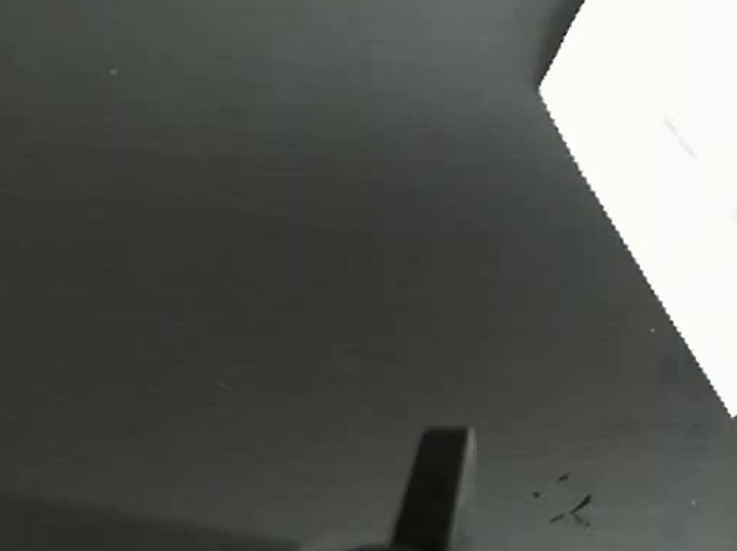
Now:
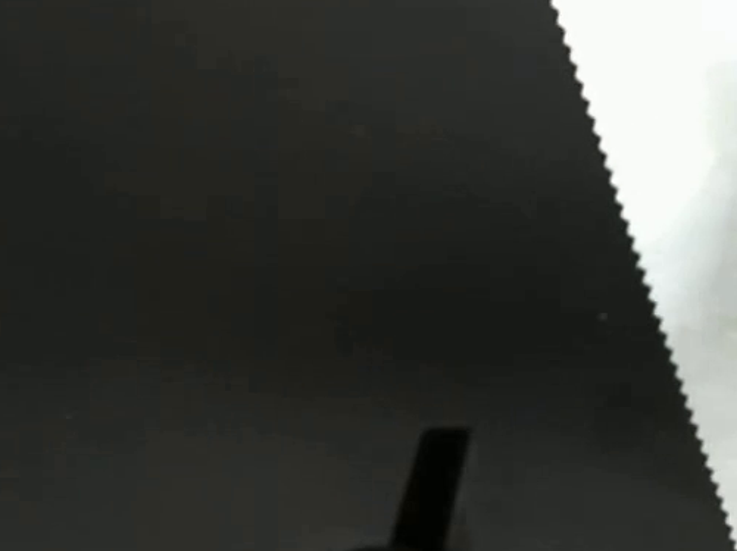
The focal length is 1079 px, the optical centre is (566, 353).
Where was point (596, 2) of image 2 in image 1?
[625, 203]
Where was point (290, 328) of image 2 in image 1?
[510, 370]
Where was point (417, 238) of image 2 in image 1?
[562, 316]
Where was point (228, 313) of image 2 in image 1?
[479, 370]
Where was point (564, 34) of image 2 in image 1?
[613, 218]
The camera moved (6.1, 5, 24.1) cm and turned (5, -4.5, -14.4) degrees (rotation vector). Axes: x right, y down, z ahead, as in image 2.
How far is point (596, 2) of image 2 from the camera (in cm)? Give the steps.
In image 1: (625, 203)
Lens distortion: small
Without the rotation = (625, 203) rotated by (-5, 4.5, 14.4) degrees = (733, 326)
Parallax in y = 326 - 2 = 324 px
Pixels from centre = 326 - 353 = -27 px
Depth = (focal length * move down - pixels from centre * move ahead) / parallax = (1079 * 5 - (-27) * 24.1) / 324 = (5395 - (-650.7)) / 324 = 6045.7 / 324 = 18.7 cm
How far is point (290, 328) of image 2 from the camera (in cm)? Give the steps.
In image 1: (510, 370)
Lens distortion: small
Without the rotation = (510, 370) rotated by (-5, 4.5, 14.4) degrees = (580, 460)
Parallax in x = 580 - 290 = 290 px
Pixels from centre = 580 - 566 = 14 px
Depth = (focal length * move right - pixels from centre * move ahead) / parallax = (1079 * 6.1 - 14 * 24.1) / 290 = (6581.9 - 337.4) / 290 = 6244.5 / 290 = 21.5 cm
